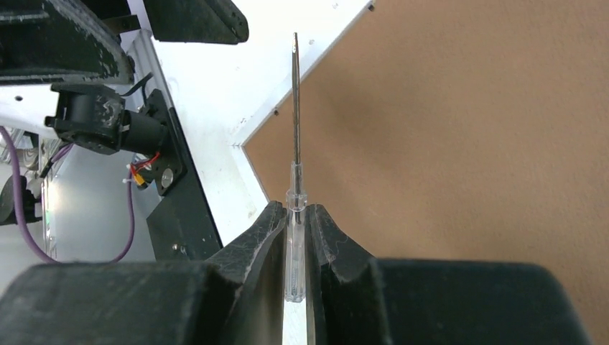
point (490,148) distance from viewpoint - 0.215 m.
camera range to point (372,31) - 0.288 m.
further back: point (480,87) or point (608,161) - Point (480,87).
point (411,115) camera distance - 0.253 m.
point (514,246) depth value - 0.197 m.
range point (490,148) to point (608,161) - 0.060 m.
